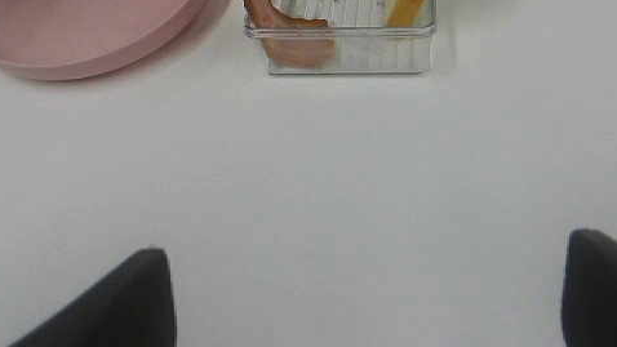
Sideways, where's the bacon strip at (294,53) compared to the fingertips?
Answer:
1.5 in left
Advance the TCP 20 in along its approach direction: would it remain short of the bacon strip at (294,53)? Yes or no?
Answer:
no
